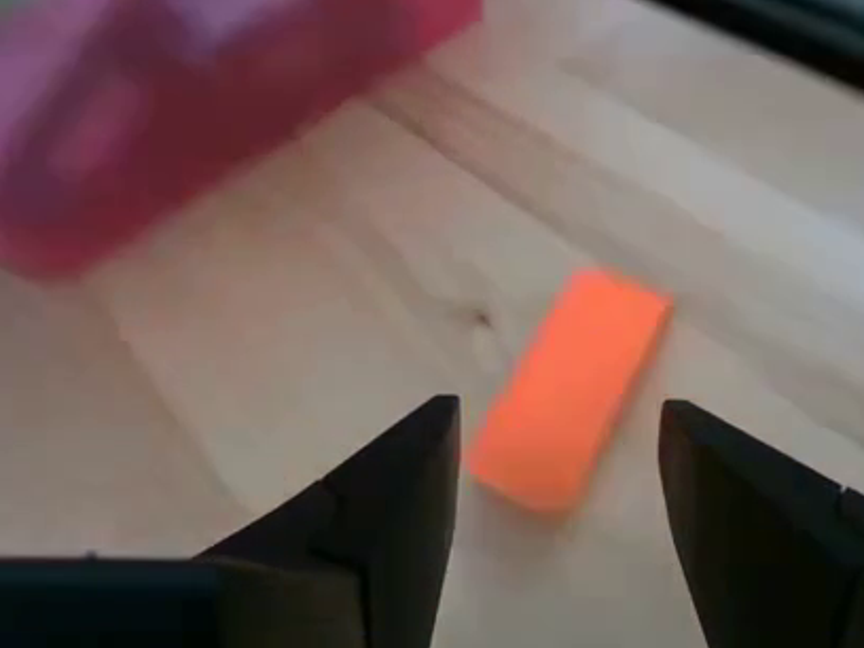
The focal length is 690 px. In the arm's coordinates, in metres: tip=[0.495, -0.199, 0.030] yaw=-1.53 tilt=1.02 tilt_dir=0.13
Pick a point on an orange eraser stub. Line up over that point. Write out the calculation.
Orange eraser stub: pixel (545, 428)
Spot straight below the gripper: (565, 482)
Offset right in the picture ≈ -0.003 m
Offset up in the picture ≈ 0.011 m
Picture right, in the arm's axes = (cos(yaw), sin(yaw)) = (cos(-1.53), sin(-1.53)) = (0.041, -0.999)
Picture up, in the arm's axes = (-sin(yaw), cos(yaw)) = (0.999, 0.041)
Move = offset right × picture right + offset up × picture up = -0.003 × (0.041, -0.999) + 0.011 × (0.999, 0.041) = (0.011, 0.003) m
New position = tip + move = (0.495, -0.199) + (0.011, 0.003) = (0.506, -0.196) m
Distance to move = √(0.011² + 0.003²) = 0.011 m
Lined up to begin with (within 0.02 m)? 0.011 < 0.02, so yes
